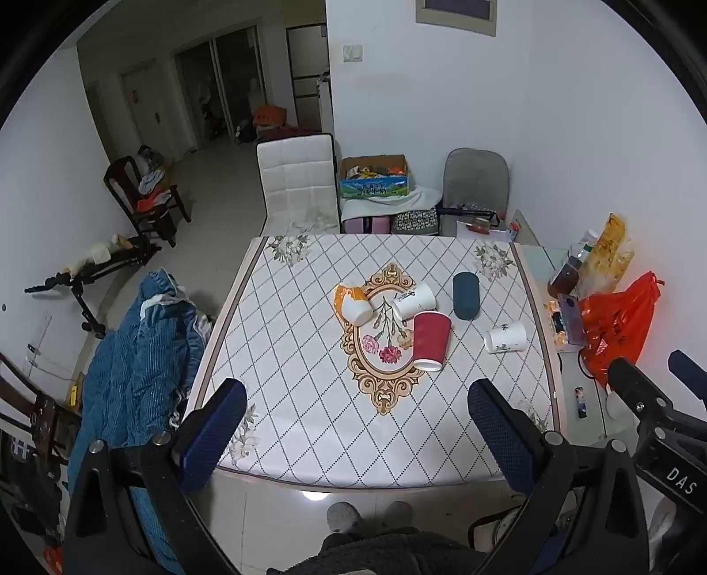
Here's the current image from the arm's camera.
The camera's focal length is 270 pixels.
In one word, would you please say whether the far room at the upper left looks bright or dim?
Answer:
Dim
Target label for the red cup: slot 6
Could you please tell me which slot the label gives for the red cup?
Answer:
The label gives slot 6 for the red cup.
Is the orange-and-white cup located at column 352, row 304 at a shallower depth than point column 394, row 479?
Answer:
no
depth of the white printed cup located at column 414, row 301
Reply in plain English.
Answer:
Around 24.2 inches.
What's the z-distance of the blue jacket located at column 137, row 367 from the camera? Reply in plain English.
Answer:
About 32.2 inches from the camera.
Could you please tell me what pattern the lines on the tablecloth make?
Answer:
A diamond lattice
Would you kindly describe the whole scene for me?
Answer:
This is a wide-angle indoor view looking down at a covered table with several cups on it, with dark gripper parts in the foreground. Chairs, a box of items and a heap of blue fabric surround the table, and a red plastic bag sits on the right. A tiled floor leads to another room in the background.
